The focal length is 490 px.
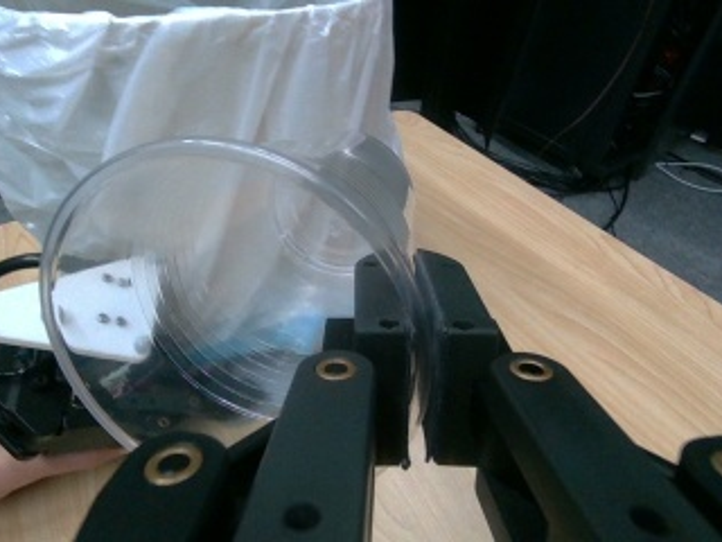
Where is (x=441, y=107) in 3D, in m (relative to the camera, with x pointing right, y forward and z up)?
(0.256, 1.572, 0.524)

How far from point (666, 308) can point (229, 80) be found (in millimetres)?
405

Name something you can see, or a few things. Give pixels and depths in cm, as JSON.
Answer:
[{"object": "white bag", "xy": [172, 102], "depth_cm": 18.5}]

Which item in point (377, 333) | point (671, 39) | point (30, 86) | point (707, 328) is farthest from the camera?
point (671, 39)

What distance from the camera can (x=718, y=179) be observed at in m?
1.764

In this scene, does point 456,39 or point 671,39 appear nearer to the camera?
point 456,39

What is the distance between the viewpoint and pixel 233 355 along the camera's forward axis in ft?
0.583

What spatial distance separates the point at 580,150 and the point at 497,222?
122.5 centimetres

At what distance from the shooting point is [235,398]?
17.3cm

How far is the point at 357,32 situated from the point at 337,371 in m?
0.171

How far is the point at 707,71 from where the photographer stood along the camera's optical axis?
1.348m

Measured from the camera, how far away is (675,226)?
5.074 feet

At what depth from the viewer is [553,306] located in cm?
41.6

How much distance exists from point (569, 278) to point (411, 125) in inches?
12.10

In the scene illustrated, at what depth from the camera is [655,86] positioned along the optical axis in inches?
61.72

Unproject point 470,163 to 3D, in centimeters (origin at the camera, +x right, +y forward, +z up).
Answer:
(12.9, 58.2, 12.7)

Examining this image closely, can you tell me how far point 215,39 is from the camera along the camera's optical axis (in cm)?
17.5

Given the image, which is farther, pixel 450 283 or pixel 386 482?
pixel 386 482
